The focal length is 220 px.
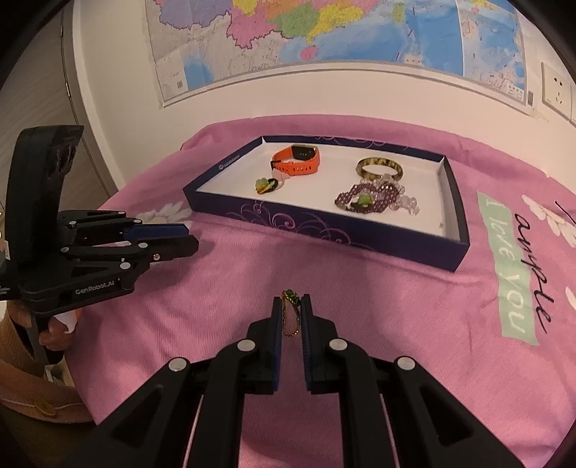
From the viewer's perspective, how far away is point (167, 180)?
0.35m

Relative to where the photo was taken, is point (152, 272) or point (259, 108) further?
point (259, 108)

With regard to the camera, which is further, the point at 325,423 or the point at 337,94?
the point at 337,94

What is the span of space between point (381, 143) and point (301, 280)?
0.23m

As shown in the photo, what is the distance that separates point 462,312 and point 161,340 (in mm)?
223

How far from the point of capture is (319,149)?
314 mm

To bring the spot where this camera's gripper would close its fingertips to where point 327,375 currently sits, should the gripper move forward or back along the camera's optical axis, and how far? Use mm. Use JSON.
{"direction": "back", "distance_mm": 65}

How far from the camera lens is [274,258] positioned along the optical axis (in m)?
0.18

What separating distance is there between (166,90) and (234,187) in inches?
21.26

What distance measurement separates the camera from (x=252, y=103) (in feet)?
1.37

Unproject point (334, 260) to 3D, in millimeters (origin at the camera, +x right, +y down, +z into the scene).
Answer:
(36, 9, 172)

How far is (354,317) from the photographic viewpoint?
0.444 feet

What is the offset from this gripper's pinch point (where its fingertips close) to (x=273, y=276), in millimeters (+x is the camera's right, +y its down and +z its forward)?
(-13, -15, 41)

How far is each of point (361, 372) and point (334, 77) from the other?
0.44 m

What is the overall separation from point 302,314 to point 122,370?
0.507 ft

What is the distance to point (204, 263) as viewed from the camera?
0.624ft

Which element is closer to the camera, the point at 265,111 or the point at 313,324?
the point at 313,324

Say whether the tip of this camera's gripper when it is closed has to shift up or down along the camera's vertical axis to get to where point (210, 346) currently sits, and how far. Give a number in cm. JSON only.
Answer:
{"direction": "down", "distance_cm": 2.9}

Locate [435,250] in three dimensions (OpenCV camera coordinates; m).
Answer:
(0.109, 0.001, 0.138)

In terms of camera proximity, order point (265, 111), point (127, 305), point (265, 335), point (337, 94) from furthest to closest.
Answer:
point (265, 111) > point (337, 94) > point (127, 305) > point (265, 335)

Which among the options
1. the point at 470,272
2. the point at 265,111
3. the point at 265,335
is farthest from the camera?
the point at 265,111

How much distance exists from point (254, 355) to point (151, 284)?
16.1 cm

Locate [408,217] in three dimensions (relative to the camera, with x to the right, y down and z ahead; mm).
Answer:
(117, -31, 194)

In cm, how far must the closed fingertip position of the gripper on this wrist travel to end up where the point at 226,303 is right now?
5.7

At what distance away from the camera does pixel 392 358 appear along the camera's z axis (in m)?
0.11

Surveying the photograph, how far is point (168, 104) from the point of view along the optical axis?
50.5 cm

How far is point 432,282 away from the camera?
5.53 inches
